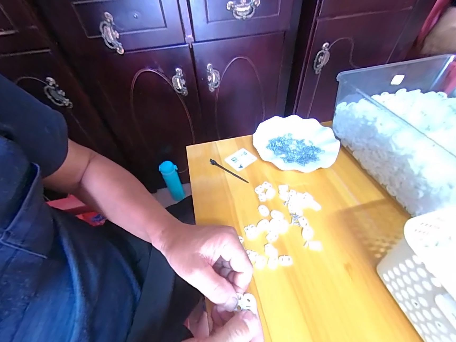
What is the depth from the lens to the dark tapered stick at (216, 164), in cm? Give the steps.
Opposite edges: (209, 161), (249, 182)
Real span parallel to the image plane ≈ 9.6 cm
Span in pixels = √((249 − 209)² + (182 − 161)²) = 45 px
Focal length ≈ 210 px
Distance from the camera = focal length × real span / span in pixels = 210 × 9.6 / 45 = 44.8 cm
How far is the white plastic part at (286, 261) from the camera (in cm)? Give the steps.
Opposite edges: (278, 260), (292, 260)
Real span parallel to the image plane ≈ 2.2 cm
Span in pixels = 292 − 278 = 14 px
Distance from the camera = focal length × real span / span in pixels = 210 × 2.2 / 14 = 33.0 cm
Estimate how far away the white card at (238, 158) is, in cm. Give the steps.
Opposite edges: (224, 159), (257, 158)
Real span parallel to the image plane ≈ 7.6 cm
Span in pixels = √((257 − 224)² + (159 − 158)²) = 33 px
Distance from the camera = focal length × real span / span in pixels = 210 × 7.6 / 33 = 48.4 cm
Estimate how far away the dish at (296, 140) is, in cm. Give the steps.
Opposite edges: (252, 139), (339, 148)
Real span parallel to the image plane ≈ 20.5 cm
Span in pixels = √((339 − 252)² + (148 − 139)²) = 87 px
Distance from the camera = focal length × real span / span in pixels = 210 × 20.5 / 87 = 49.5 cm
